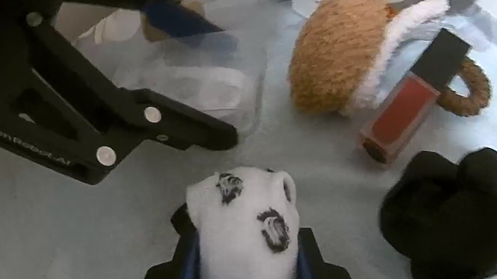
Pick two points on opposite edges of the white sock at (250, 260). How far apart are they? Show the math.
True span: about 3.0 cm
Opposite edges: (201, 263), (296, 259)
Apparent span = sqrt((296 - 201)^2 + (263 - 259)^2) = 95 px
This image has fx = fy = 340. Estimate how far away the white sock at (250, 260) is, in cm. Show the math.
Depth = focal length * true span / apparent span = 340 * 3.0 / 95 = 10.7 cm
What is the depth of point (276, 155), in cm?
15.1
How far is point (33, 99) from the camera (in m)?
0.087
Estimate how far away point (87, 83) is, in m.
0.095
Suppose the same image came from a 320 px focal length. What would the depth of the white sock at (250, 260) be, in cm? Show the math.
Depth = focal length * true span / apparent span = 320 * 3.0 / 95 = 10.1 cm
